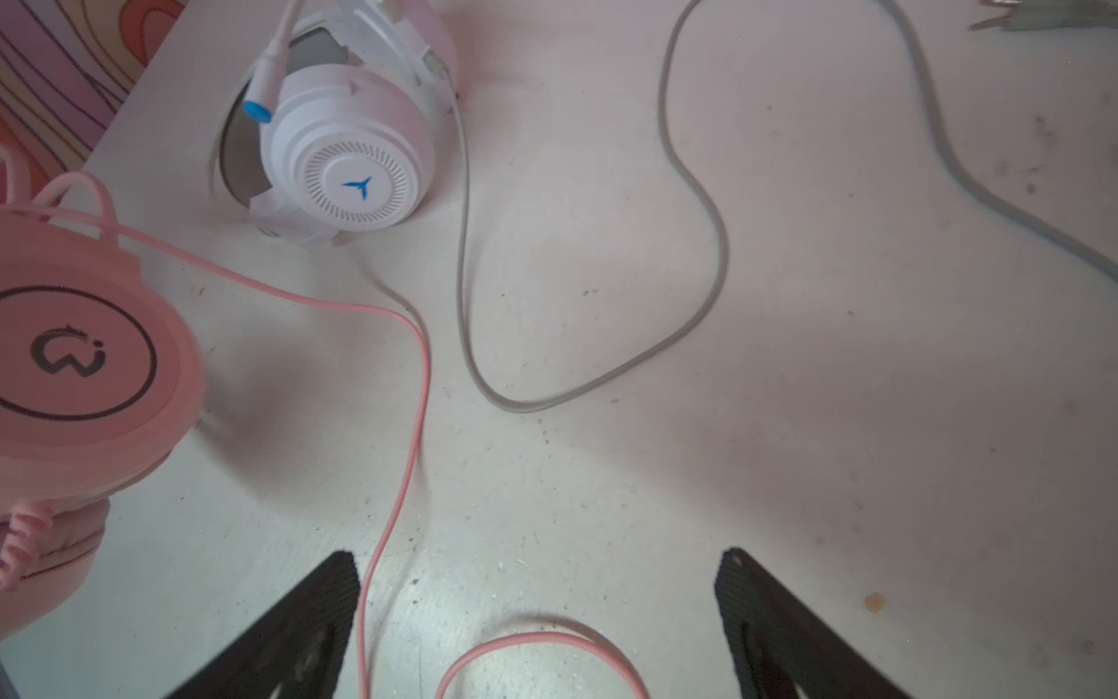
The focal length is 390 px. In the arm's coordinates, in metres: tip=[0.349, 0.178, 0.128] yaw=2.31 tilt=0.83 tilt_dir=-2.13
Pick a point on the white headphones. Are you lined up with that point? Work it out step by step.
White headphones: pixel (347, 120)
Going straight down, the gripper lands at: (596, 526)
Offset right in the image ≈ -0.112 m
Offset up in the image ≈ 0.194 m
Image right, in the arm's axes = (cos(yaw), sin(yaw)) = (cos(2.31), sin(2.31)) = (-0.674, 0.739)
Image up, in the arm's axes = (-sin(yaw), cos(yaw)) = (-0.739, -0.674)
Move = offset right * image right + offset up * image up = -0.112 * (-0.674, 0.739) + 0.194 * (-0.739, -0.674) = (-0.068, -0.214) m
Target = tip + move = (0.349, 0.178) + (-0.068, -0.214) = (0.281, -0.036) m
Length of the move = sqrt((-0.068)^2 + (-0.214)^2) = 0.225 m
Lined up (within 0.02 m)? 0.225 >= 0.02, so no
